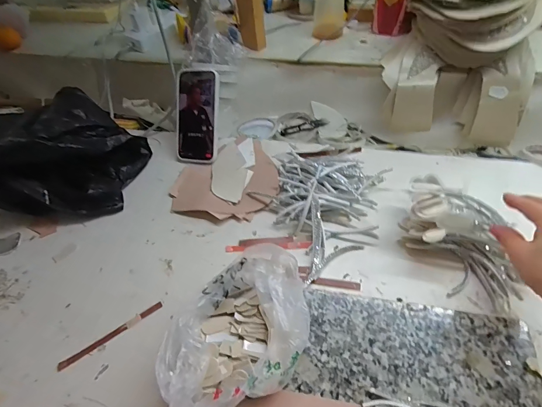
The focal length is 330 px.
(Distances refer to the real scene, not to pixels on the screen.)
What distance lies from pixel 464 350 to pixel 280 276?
21.7 cm

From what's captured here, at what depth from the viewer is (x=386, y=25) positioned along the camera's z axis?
0.707m

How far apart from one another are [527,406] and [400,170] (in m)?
0.364

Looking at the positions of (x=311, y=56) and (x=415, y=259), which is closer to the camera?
(x=415, y=259)

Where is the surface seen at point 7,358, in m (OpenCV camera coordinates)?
(-0.341, 0.200, 0.430)

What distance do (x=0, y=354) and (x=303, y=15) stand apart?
2.935 feet

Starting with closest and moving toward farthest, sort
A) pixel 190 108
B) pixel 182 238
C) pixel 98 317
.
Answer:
1. pixel 98 317
2. pixel 182 238
3. pixel 190 108

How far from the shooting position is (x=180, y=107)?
0.635m

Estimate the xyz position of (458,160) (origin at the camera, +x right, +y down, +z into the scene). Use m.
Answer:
(0.329, -0.075, 0.588)

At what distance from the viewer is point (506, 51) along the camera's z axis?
0.549 meters

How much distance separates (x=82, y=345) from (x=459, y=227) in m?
0.513

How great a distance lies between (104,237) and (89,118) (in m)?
0.258

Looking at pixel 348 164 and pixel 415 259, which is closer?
pixel 415 259

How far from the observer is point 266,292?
368mm

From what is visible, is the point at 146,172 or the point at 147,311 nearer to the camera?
the point at 147,311

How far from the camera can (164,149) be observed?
666mm

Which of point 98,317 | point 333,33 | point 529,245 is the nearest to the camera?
point 529,245

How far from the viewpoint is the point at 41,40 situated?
1013mm

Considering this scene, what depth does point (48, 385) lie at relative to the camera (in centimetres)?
40.6

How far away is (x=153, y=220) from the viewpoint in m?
0.556

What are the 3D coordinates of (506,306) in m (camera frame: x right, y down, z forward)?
(0.294, 0.128, 0.417)

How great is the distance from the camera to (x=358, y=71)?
0.647m

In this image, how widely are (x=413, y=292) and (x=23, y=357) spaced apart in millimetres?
514
